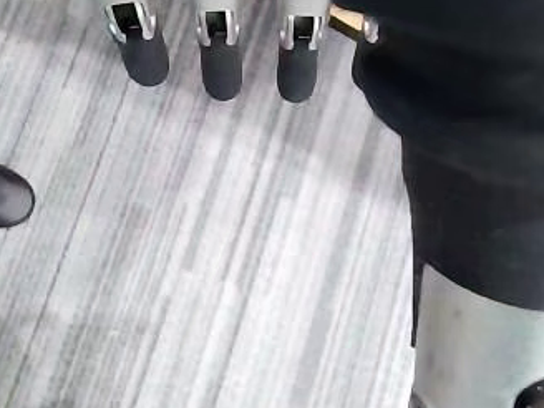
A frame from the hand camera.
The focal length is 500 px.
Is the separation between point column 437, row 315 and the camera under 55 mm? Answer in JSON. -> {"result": false}
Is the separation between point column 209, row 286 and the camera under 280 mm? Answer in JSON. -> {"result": false}
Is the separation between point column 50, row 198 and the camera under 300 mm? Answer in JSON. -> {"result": false}
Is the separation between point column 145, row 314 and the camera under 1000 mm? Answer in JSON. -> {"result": true}
